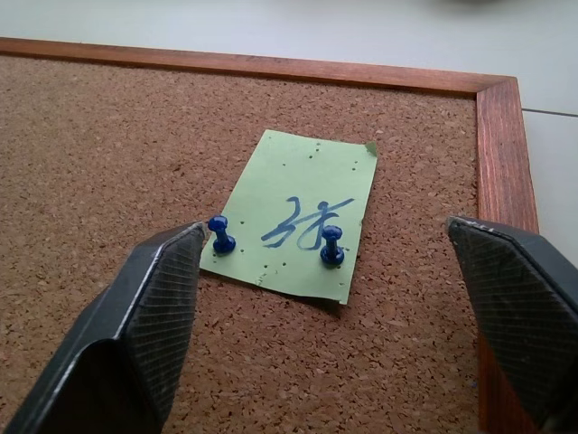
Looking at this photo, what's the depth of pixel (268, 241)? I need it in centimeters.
I'd say 12.1 centimeters.
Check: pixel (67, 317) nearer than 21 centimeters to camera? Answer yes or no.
yes
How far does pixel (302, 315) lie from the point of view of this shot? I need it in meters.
The depth is 0.105 meters.
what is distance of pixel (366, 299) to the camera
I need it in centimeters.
Roughly 10.6 centimeters from the viewpoint.
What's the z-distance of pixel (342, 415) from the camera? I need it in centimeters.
Looks like 8.8 centimeters.
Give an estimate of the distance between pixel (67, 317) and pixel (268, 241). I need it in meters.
Looks like 0.068 meters.
